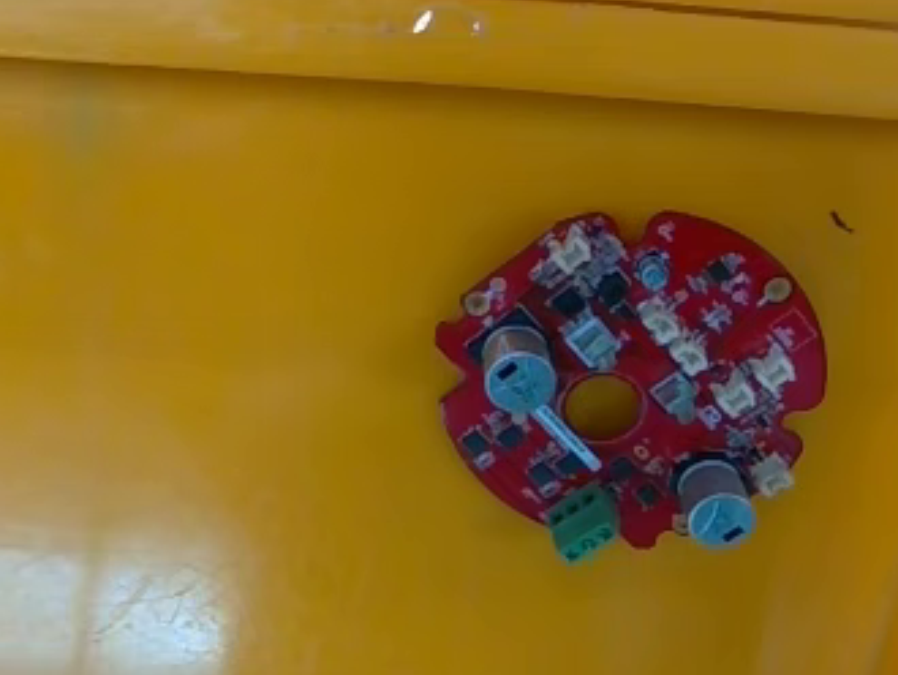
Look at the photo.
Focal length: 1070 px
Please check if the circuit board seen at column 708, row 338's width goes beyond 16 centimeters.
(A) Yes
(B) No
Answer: (B)
